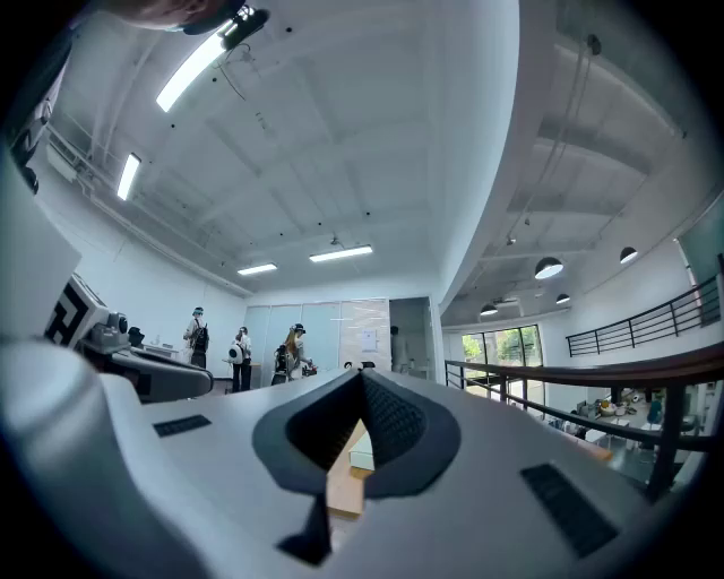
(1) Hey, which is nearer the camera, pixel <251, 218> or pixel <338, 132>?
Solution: pixel <338, 132>
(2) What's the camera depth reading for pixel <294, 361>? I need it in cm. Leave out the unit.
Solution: 232
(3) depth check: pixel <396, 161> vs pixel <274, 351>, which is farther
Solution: pixel <274, 351>
